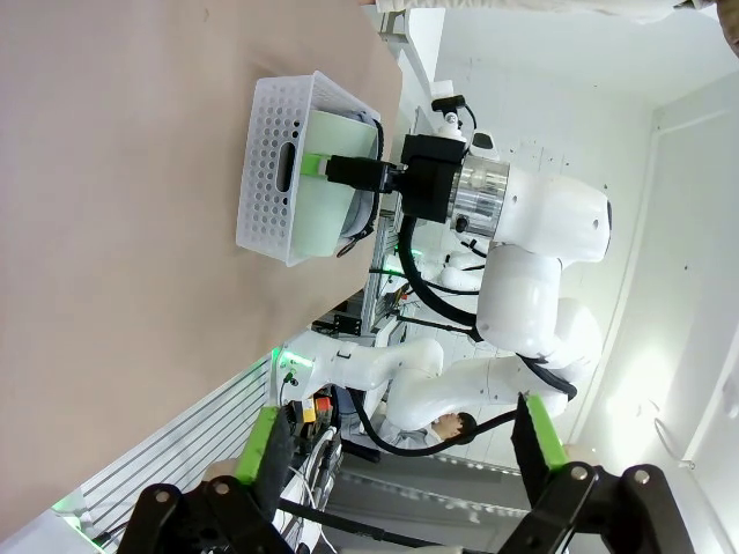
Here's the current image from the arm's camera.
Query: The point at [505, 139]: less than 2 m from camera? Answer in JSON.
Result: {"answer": false}
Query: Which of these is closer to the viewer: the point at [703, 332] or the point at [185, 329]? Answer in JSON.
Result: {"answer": "point at [185, 329]"}
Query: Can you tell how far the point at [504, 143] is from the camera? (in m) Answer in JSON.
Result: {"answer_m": 3.28}
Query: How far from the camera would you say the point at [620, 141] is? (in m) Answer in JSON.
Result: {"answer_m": 2.92}
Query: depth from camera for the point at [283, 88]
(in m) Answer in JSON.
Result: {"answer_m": 0.42}
